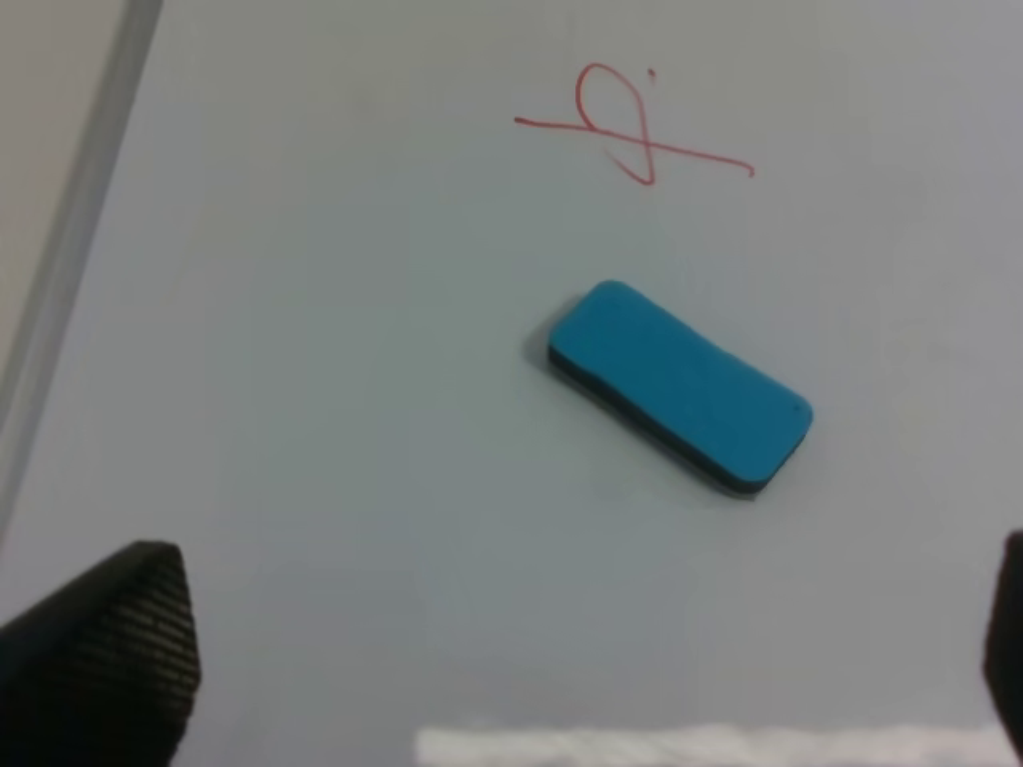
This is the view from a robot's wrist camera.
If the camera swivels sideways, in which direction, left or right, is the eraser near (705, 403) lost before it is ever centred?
Left

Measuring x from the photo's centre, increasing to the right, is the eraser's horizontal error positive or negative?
Positive

